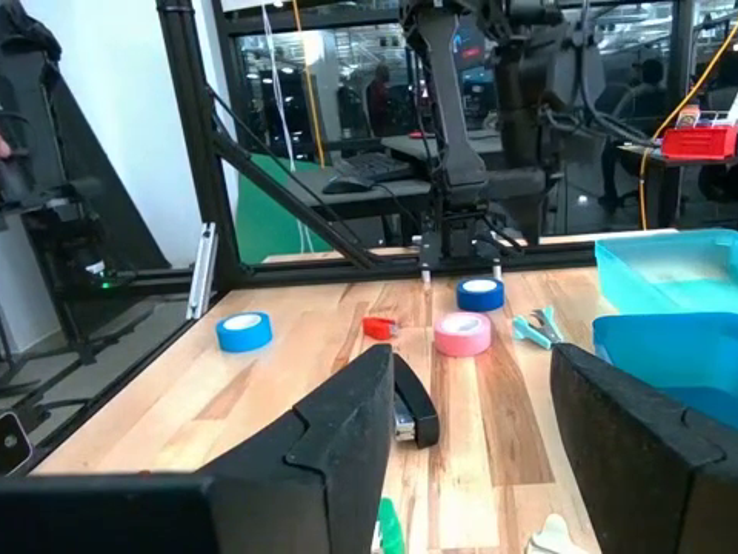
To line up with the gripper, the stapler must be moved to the right in this image.
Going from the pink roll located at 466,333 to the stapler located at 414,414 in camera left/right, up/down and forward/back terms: 1.9 inches to the left, 1.9 inches down and 5.3 inches back.
